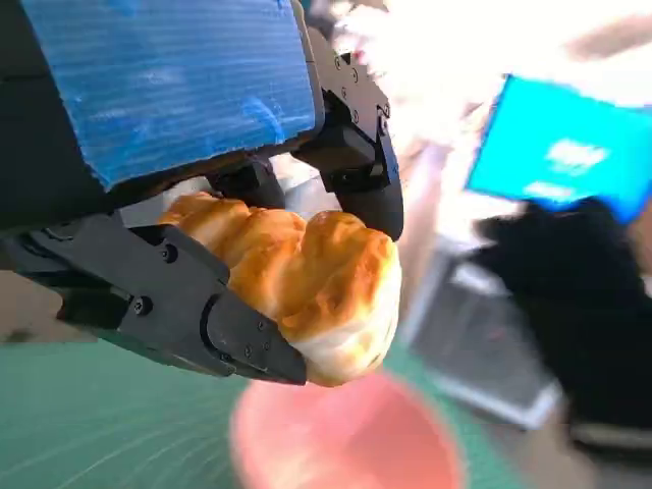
What is the Euclidean distance between point x=317, y=474 and the pink bowl located at x=347, y=437? 5.0 cm.
Roughly how far is point x=645, y=138 from point x=538, y=146 in the actual scene? 26.4 cm.
Depth to the pink bowl located at x=347, y=437, please. 40.8 cm.
Let me know the depth of point x=25, y=362. 42.4 cm.
please estimate depth for point x=451, y=295 114.9 cm.
Estimate, in the real 3D scene, the distance from point x=532, y=117 to point x=451, y=295. 51.7 cm.
Could you estimate how far point x=645, y=138 is from the camera? 101.4 cm.
